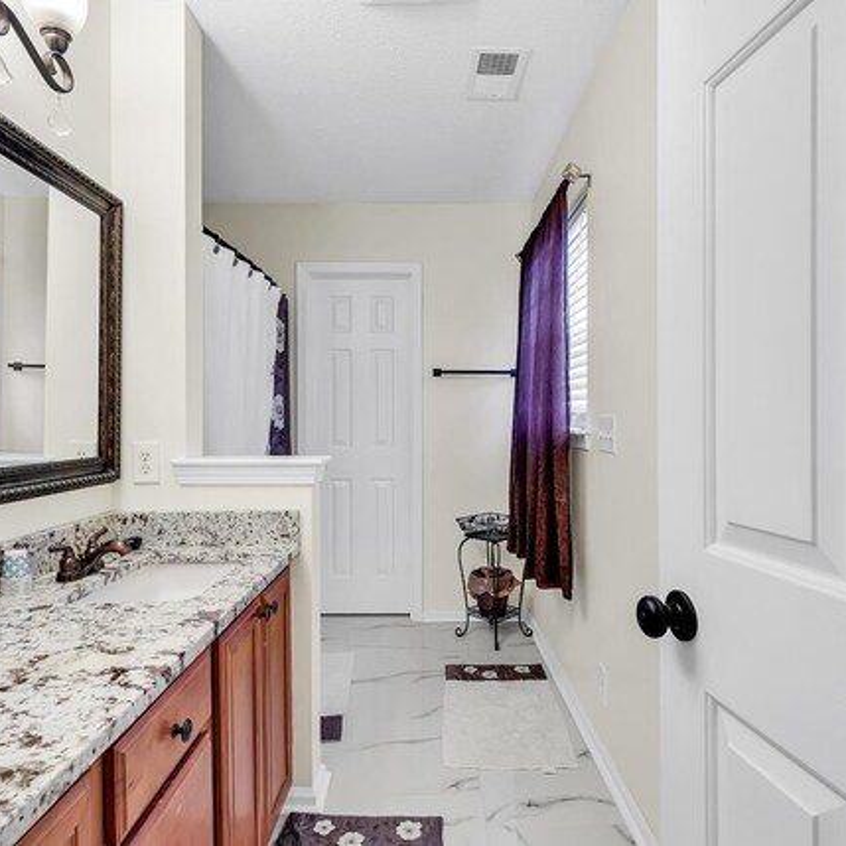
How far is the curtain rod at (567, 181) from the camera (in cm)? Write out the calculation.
Opposite edges: (573, 161), (518, 262)
Real size: about 42.3 cm
Apparent size = sqrt((573 - 518)^2 + (262 - 161)^2) = 115 px
Focal length: about 600 px
Distance = focal length * real size / apparent size = 600 * 42.3 / 115 = 220.7 cm
